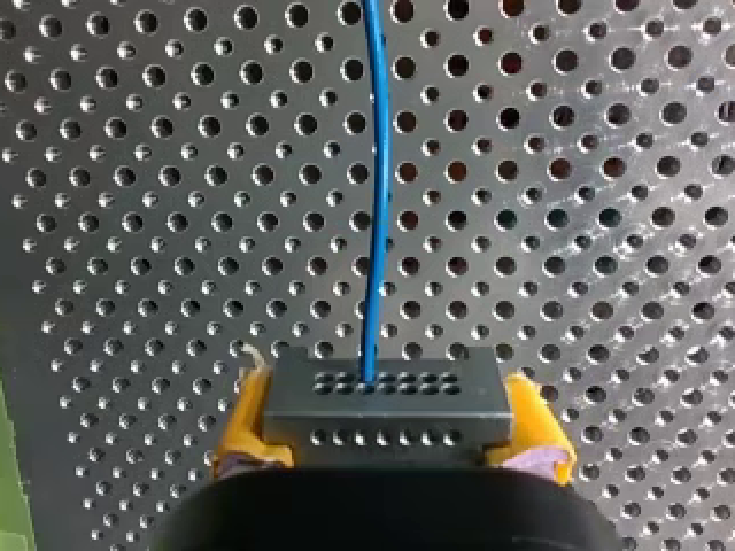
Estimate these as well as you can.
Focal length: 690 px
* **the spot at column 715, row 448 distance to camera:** 30.5 cm
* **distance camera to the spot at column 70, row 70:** 28.6 cm
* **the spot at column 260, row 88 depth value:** 27.7 cm
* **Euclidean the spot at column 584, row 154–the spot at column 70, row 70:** 20.9 cm
